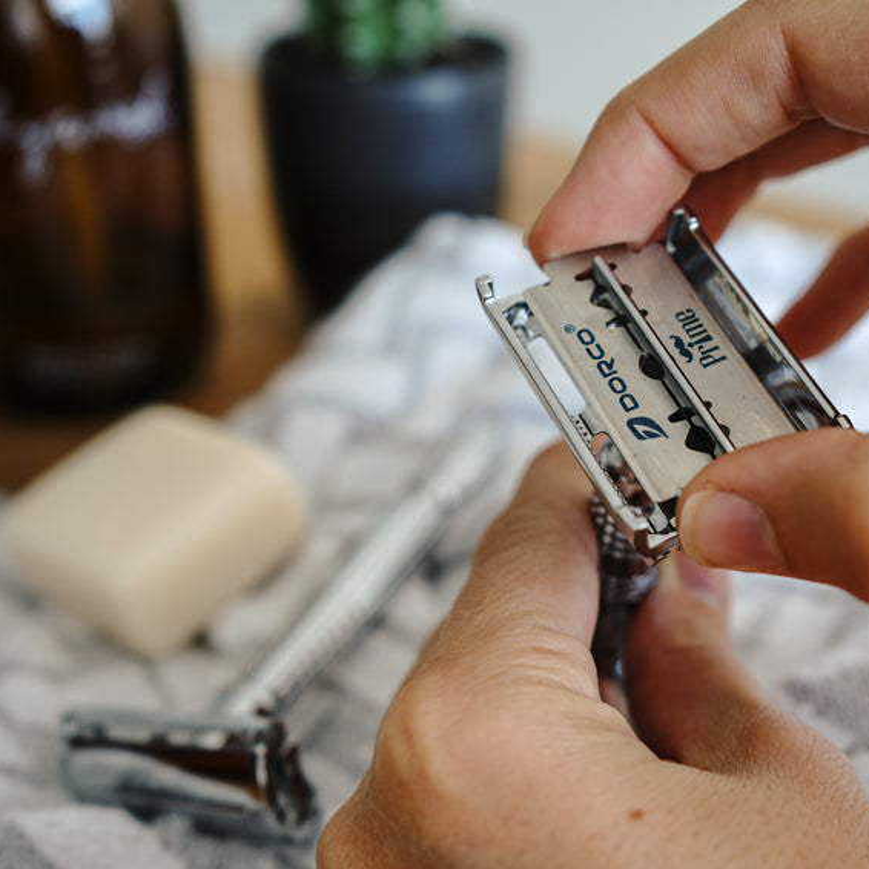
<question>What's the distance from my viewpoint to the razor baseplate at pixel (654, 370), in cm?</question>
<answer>20.1</answer>
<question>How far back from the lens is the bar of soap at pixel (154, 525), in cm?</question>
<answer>27.5</answer>
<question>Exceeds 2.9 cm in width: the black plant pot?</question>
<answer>Yes</answer>
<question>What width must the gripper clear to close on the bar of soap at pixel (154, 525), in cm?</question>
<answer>5.9</answer>
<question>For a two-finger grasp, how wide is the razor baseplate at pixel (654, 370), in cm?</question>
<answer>4.5</answer>
